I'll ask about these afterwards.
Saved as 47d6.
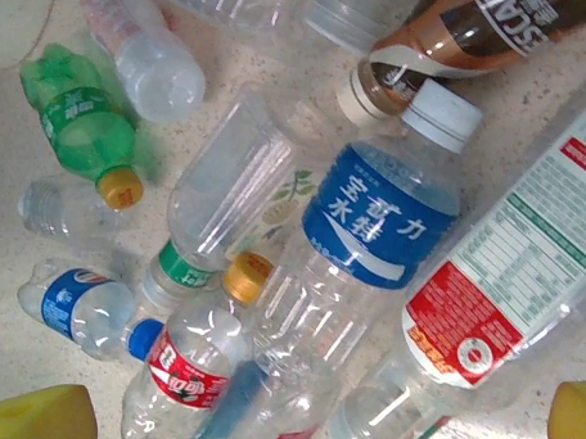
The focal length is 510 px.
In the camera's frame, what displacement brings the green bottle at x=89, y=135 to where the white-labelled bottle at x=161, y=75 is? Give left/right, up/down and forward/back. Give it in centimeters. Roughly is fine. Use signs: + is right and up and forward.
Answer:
+7, +3, -6
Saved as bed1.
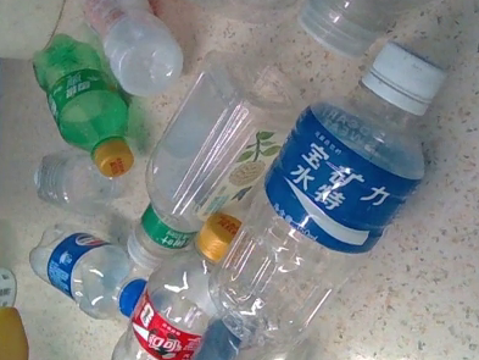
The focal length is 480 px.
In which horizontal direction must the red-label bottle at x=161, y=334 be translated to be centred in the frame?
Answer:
right
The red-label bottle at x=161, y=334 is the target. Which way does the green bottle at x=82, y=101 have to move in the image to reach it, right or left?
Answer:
right
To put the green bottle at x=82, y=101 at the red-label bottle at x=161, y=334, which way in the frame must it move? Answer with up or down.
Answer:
down
